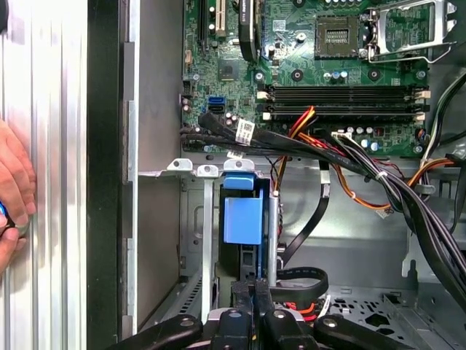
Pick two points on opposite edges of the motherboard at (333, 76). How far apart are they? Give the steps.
Physical size ≈ 24.2 cm
Opposite edges: (183, 72), (426, 79)
Size in pixels = sqrt((426 - 183)^2 + (79 - 72)^2) = 243 px
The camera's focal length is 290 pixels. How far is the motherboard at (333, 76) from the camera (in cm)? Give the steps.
Depth = focal length * physical size / size in pixels = 290 * 24.2 / 243 = 28.9 cm
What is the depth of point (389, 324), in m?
0.253
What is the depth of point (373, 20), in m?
0.277
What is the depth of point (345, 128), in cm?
28.1
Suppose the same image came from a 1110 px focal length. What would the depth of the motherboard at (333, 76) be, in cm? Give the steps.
Depth = focal length * physical size / size in pixels = 1110 * 24.2 / 243 = 110.5 cm
